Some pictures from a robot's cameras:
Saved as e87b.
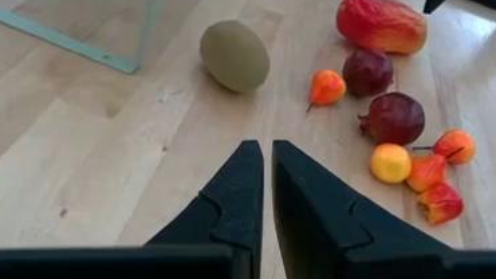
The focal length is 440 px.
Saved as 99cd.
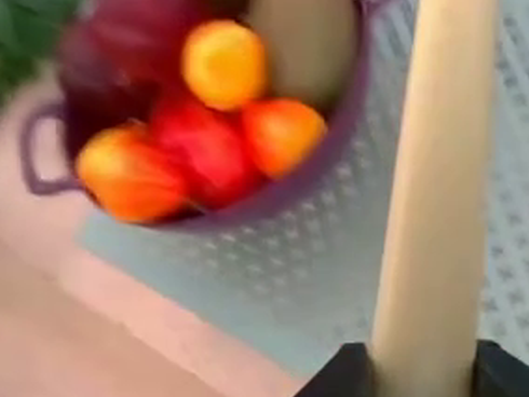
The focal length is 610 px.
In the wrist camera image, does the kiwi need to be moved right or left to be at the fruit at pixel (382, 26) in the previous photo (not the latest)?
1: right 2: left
1
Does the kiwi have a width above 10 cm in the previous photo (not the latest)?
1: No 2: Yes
1
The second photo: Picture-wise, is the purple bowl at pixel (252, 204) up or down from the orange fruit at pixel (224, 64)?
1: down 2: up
1
